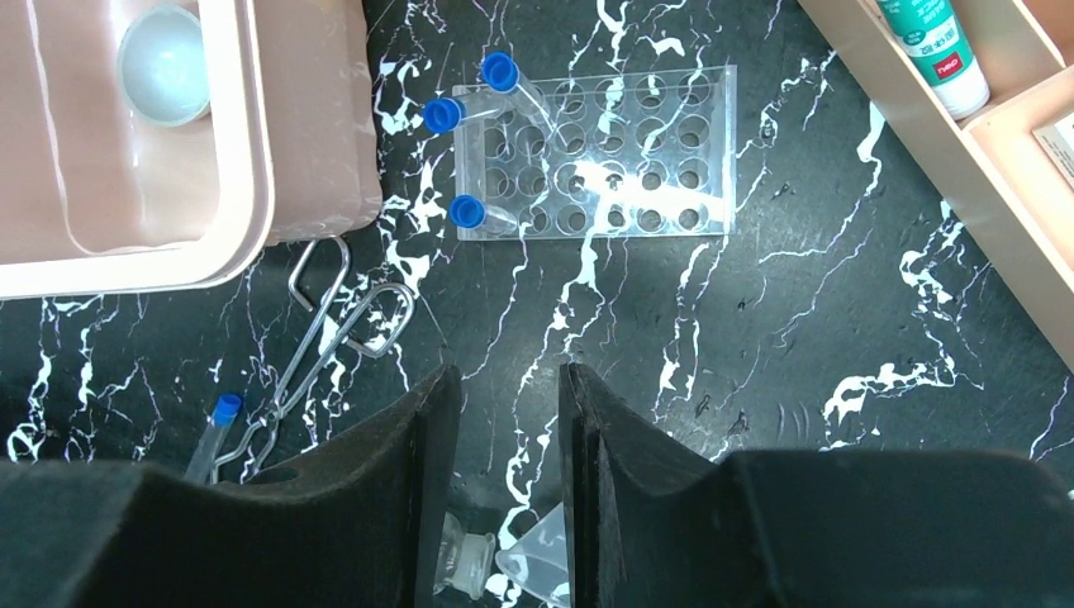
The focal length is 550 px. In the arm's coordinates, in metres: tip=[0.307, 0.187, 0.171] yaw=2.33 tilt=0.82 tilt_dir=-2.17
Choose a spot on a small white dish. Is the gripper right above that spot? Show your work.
Small white dish: pixel (162, 70)
Spot straight below the gripper: (581, 318)
Gap right in the image ≈ -0.239 m
Gap up in the image ≈ 0.143 m
Image right, in the arm's axes = (cos(yaw), sin(yaw)) = (cos(2.33), sin(2.33)) = (-0.688, 0.725)
Image up, in the arm's axes = (-sin(yaw), cos(yaw)) = (-0.725, -0.688)
Move = gap right × image right + gap up × image up = -0.239 × (-0.688, 0.725) + 0.143 × (-0.725, -0.688) = (0.061, -0.272) m
Goal = tip + move = (0.307, 0.187) + (0.061, -0.272) = (0.368, -0.085) m
Distance to move = √(0.061² + (-0.272)²) = 0.279 m
Lined up (within 0.02 m)? 0.279 ≥ 0.02, so no
